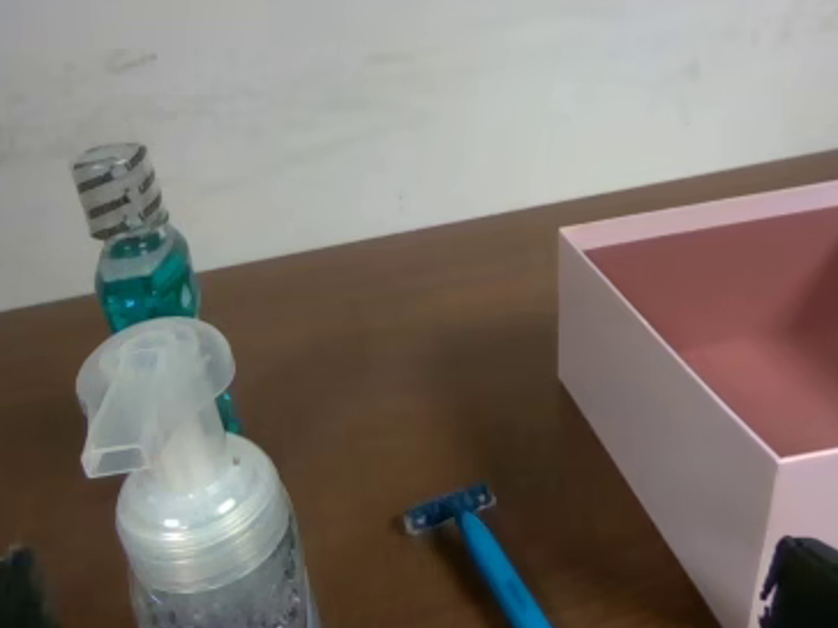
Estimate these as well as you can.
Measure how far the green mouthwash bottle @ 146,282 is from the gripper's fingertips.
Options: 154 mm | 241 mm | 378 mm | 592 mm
241 mm
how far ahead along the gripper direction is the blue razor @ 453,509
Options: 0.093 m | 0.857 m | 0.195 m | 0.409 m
0.195 m
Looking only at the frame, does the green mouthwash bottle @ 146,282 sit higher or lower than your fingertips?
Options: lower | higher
higher
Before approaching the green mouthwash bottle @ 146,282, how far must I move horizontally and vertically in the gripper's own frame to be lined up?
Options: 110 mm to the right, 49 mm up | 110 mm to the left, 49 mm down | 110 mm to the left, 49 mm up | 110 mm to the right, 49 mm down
110 mm to the left, 49 mm down
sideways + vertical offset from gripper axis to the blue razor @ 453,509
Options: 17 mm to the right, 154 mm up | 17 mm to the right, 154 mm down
17 mm to the right, 154 mm down
